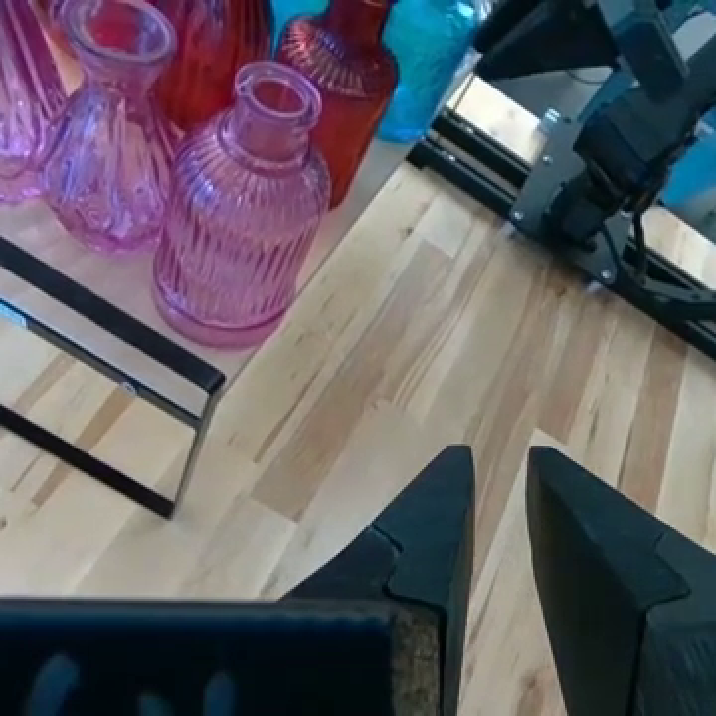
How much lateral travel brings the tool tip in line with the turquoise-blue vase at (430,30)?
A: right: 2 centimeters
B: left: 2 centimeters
B
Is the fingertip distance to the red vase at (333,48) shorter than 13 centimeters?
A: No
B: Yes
A
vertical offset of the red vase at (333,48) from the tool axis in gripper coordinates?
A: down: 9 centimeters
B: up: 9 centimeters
B
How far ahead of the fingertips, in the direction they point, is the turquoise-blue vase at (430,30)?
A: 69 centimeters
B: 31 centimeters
B
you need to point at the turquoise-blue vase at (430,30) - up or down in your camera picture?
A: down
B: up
B
